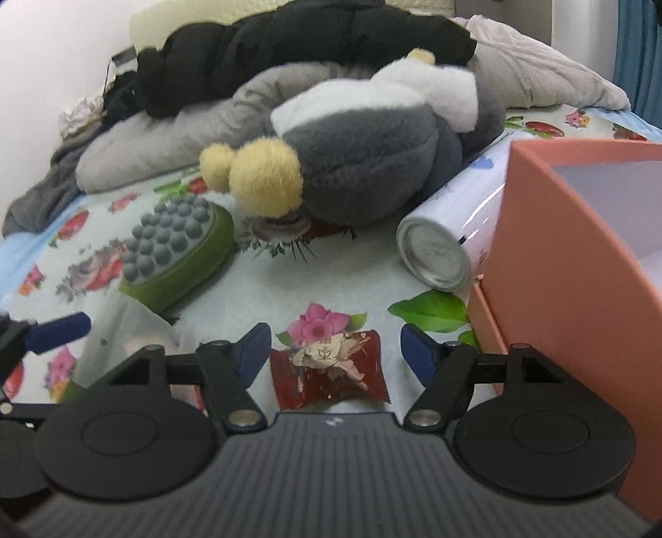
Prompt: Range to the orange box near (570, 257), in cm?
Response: Approx. 8.3 cm

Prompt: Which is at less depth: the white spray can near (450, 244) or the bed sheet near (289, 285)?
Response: The white spray can

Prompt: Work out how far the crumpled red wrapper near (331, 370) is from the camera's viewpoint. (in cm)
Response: Approx. 14.6 cm

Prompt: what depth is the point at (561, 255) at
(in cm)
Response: Approx. 8.8 cm

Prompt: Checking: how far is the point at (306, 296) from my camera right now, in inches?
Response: Approx. 8.7 in

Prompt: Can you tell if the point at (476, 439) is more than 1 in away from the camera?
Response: Yes

